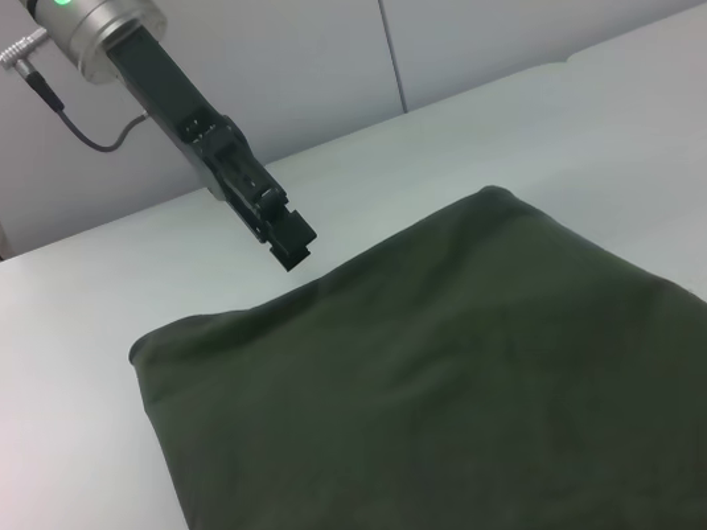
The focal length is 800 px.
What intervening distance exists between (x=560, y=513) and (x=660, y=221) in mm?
228

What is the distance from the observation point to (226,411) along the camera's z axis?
381 mm

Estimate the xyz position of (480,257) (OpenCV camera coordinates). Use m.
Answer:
(0.071, -0.004, 0.445)

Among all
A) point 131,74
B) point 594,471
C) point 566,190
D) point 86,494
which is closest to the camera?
point 594,471

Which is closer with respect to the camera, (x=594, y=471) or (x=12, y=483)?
(x=594, y=471)

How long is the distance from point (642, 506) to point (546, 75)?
56.9 cm

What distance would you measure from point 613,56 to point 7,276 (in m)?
0.582

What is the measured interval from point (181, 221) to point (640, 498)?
0.486 m

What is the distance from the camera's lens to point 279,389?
1.261ft

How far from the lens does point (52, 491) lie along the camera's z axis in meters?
0.379

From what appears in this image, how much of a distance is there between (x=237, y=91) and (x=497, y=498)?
0.551 meters

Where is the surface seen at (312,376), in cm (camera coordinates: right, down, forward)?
(-2.0, 5.4, 38.5)

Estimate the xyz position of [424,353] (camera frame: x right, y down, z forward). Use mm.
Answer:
(34, 42, 379)

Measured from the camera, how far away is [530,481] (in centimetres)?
29.7

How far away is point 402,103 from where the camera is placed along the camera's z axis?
2.642 feet

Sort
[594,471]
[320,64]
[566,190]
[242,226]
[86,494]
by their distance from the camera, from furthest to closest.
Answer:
[320,64] → [242,226] → [566,190] → [86,494] → [594,471]

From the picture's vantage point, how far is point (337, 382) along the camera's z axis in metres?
0.376

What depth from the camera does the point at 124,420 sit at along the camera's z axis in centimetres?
41.7

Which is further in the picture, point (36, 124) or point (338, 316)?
point (36, 124)

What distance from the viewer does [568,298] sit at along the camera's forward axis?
0.393m

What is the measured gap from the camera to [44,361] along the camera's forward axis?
50.6 centimetres

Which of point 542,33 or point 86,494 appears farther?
point 542,33

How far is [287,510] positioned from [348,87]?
1.781 feet
